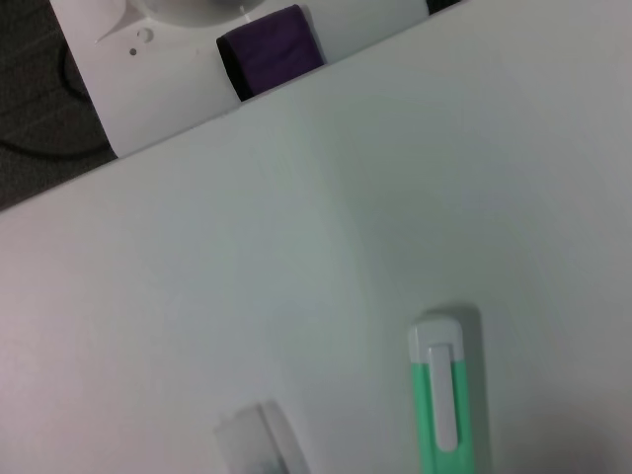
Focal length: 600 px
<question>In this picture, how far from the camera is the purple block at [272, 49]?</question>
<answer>approx. 71.4 cm</answer>
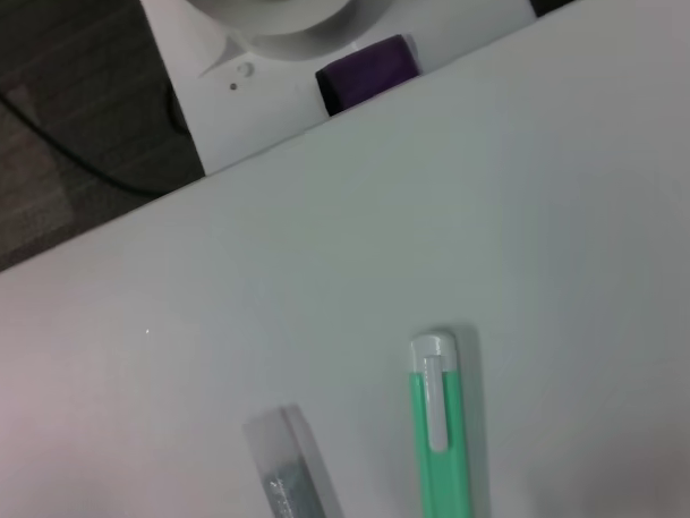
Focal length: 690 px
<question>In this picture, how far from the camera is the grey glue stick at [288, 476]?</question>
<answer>approx. 24.8 cm</answer>
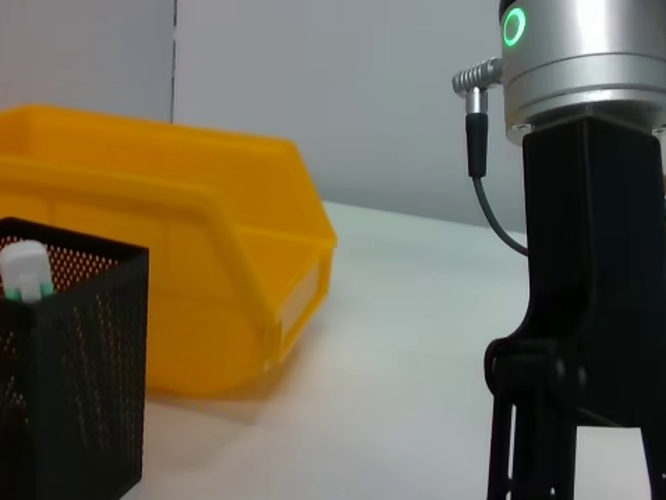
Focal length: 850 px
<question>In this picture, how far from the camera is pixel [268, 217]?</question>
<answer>approx. 53.7 cm</answer>
